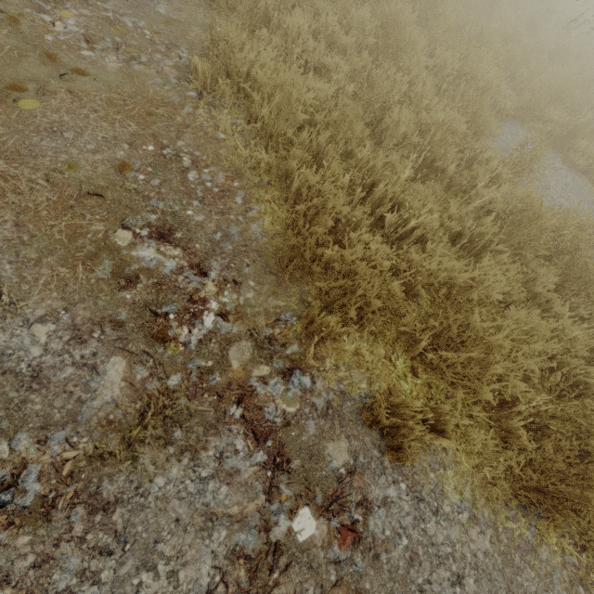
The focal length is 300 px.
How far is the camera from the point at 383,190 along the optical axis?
2.99 metres

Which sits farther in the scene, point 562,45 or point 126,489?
point 562,45

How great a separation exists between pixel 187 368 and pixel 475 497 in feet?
7.72

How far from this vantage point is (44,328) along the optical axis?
1.73 meters

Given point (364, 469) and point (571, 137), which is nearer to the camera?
point (364, 469)

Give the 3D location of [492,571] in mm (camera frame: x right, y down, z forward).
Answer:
(1361, 1910, 2068)

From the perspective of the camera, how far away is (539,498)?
2.29 meters

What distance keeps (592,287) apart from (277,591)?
454cm

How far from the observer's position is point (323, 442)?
2.03m

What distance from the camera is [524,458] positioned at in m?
2.59

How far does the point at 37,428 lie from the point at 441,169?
4.52 meters

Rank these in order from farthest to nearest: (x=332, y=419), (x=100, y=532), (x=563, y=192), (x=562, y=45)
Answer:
(x=562, y=45), (x=563, y=192), (x=332, y=419), (x=100, y=532)

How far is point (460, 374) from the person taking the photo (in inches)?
99.0

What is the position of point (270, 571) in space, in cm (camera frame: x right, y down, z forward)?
(-15, 150, 163)

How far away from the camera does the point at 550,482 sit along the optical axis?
7.55ft

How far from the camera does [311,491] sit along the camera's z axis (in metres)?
1.87

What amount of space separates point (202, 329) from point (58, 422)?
0.90m

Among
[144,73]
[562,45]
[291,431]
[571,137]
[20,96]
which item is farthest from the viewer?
[562,45]

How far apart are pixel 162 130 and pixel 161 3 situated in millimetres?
2173

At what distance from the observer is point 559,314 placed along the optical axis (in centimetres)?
327

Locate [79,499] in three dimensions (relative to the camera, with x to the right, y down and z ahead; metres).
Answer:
(-1.08, 1.01, 1.48)

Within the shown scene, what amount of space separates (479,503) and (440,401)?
750mm

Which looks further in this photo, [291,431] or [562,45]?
[562,45]
